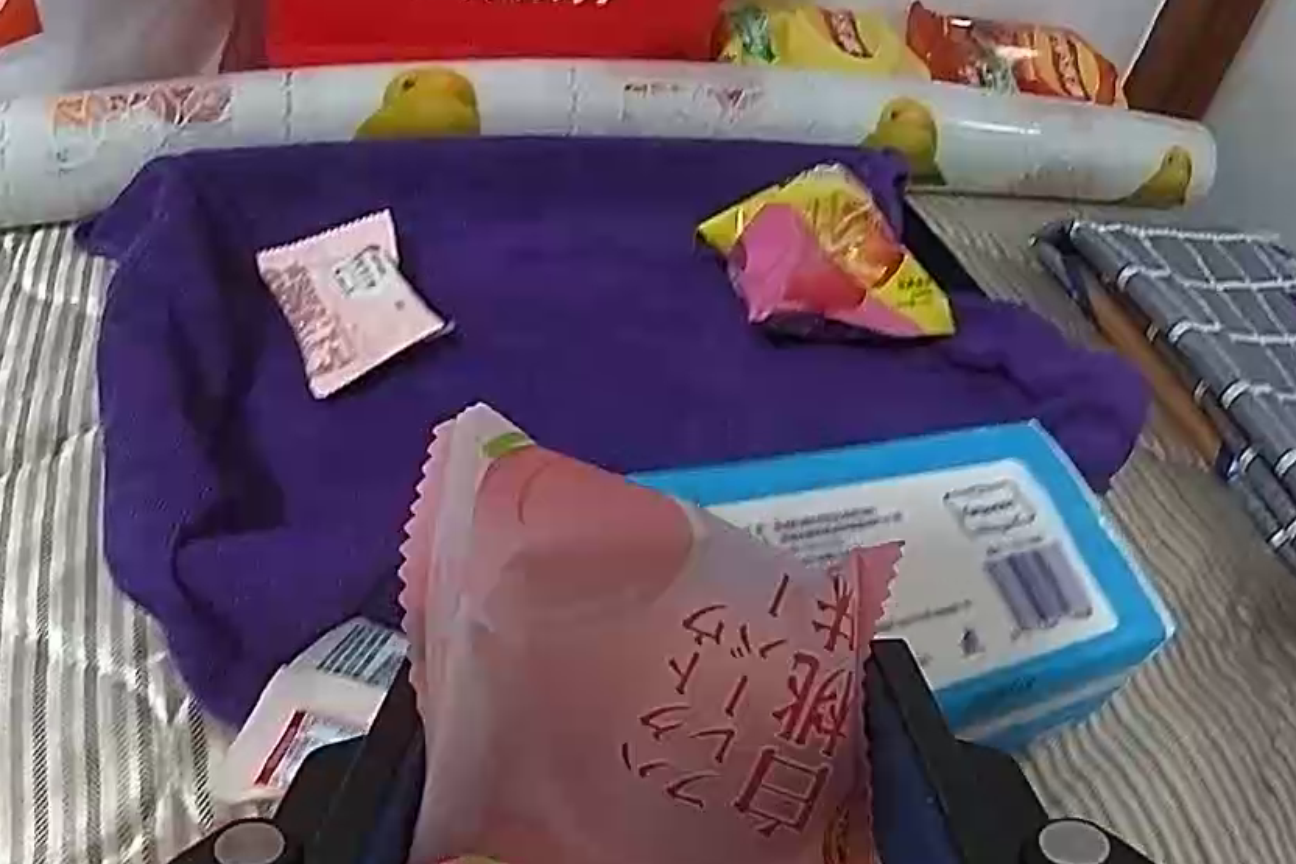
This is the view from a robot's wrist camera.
Q: To shift a zoomed-in viewing window from the pink peach snack packet at (628, 677) over to the blue tissue pack, would the window move right or left?
A: right
Q: In image terms, which way, left or right, should the gripper shift to go from the lemon-print roll over to the blue tissue pack?
A: right
Q: Making a collage where they overlap and the real depth order is kept, which of the pink peach snack packet at (628, 677) or the blue tissue pack goes in front?
A: the pink peach snack packet
